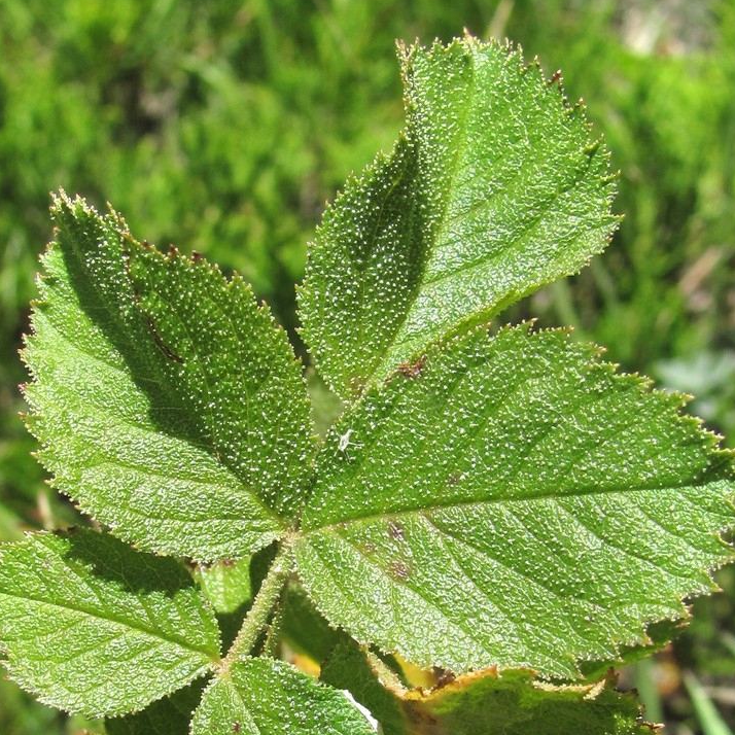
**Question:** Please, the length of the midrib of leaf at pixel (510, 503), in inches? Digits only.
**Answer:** 1.1

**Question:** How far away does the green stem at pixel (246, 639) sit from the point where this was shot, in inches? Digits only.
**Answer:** 4.5

